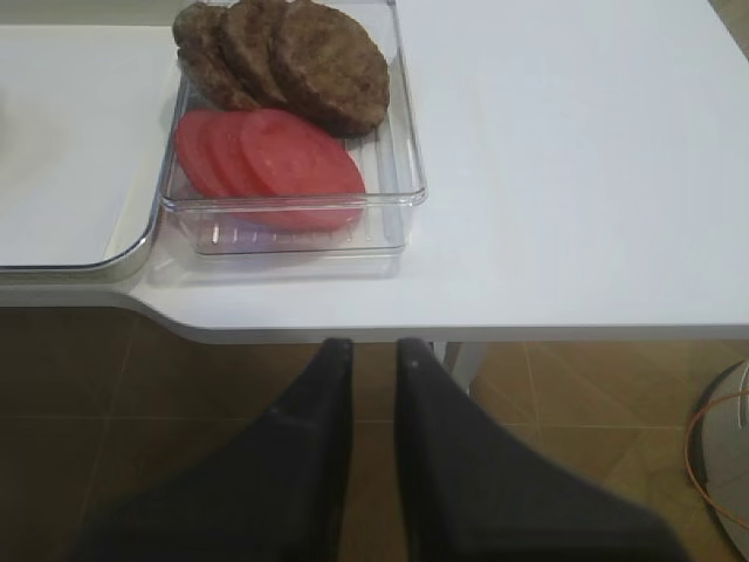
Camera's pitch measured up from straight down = 34°
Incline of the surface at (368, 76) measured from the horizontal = 29°
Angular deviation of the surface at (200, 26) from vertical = 65°
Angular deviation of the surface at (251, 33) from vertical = 64°
